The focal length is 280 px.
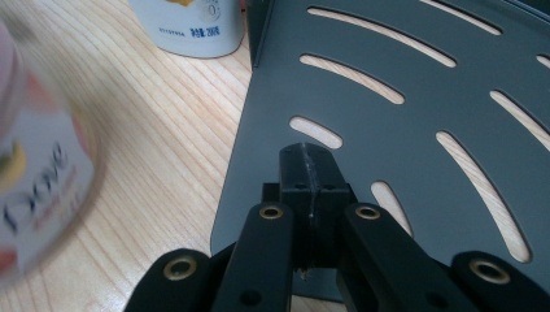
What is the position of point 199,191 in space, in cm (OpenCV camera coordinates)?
(-3.0, 1.4, 11.4)

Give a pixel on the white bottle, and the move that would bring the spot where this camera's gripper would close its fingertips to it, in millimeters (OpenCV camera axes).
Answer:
(193, 25), offset (-46, -69, 17)

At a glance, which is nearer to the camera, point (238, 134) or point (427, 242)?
point (427, 242)

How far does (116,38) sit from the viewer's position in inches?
6.24

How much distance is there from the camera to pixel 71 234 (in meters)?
0.107

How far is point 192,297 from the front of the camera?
0.051 m

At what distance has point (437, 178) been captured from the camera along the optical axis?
0.377 ft

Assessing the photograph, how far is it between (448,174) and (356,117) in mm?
45

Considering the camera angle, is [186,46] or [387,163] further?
[186,46]

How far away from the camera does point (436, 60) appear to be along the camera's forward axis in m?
0.146

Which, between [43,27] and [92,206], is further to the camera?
[43,27]

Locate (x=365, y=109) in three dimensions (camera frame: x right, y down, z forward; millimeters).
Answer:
(43, -22, 131)

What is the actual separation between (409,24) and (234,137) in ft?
0.395

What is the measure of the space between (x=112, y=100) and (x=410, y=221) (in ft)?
0.473

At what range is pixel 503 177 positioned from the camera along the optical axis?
11.5 cm

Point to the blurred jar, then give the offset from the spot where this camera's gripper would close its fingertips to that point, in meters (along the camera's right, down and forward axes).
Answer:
(33,176), offset (-0.086, -0.002, -0.023)

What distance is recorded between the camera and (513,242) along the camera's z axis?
103 millimetres

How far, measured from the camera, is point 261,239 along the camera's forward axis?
0.206ft

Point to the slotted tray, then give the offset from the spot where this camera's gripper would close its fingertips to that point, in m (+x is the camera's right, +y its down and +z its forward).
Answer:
(363,137), offset (0.031, -0.017, 0.012)
